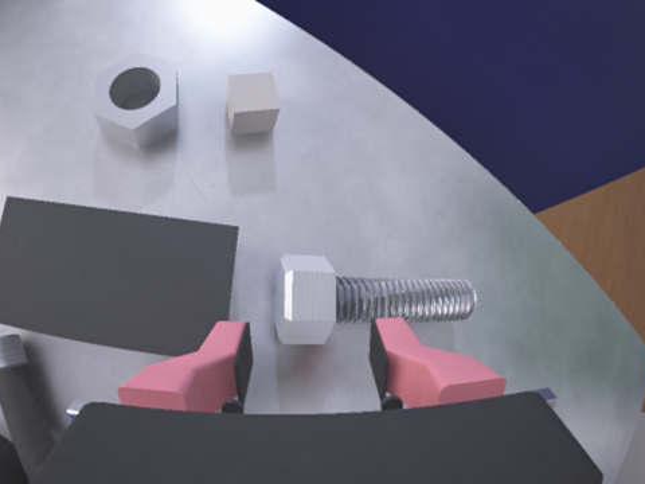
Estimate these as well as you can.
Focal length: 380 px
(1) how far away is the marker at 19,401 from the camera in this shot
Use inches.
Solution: 4.3 in
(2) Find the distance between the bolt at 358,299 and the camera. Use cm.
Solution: 14.8 cm
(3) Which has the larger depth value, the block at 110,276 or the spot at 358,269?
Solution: the spot at 358,269
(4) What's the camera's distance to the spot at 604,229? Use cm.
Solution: 158.6 cm
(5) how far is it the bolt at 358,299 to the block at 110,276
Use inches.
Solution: 3.7 in
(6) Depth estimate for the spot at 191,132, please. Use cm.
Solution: 17.0 cm
